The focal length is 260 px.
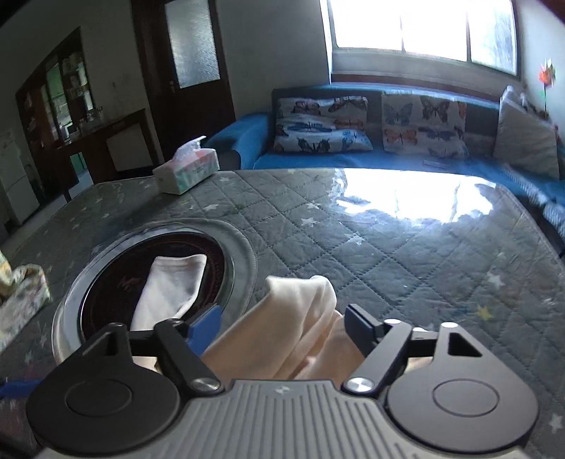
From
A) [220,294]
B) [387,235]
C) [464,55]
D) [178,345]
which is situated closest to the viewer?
[178,345]

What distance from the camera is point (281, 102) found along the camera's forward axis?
5.354ft

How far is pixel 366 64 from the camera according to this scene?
189.4 centimetres

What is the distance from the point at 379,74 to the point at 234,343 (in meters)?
2.309

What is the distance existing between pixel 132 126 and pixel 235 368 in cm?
275.2

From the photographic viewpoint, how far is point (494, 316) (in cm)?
20.6

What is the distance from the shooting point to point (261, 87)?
1.744 metres

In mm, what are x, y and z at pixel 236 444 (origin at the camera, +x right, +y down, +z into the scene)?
(-9, 38, 39)

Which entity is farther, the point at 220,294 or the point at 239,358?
the point at 220,294

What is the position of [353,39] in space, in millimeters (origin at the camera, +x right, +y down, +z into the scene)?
(677, -1964, 1871)

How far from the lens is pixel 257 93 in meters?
1.778

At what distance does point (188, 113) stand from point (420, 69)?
2.231 m

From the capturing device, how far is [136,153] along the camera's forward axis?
2310 mm

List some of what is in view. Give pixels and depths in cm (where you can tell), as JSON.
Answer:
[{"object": "bright window", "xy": [423, 25]}, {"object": "blue sofa", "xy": [247, 145], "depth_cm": 133.5}, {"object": "dark wooden door", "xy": [191, 70], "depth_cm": 210.5}]

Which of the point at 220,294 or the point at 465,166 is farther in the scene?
the point at 465,166

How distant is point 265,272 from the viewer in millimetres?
309

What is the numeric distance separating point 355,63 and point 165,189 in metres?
2.274

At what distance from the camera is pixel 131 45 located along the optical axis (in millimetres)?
1593
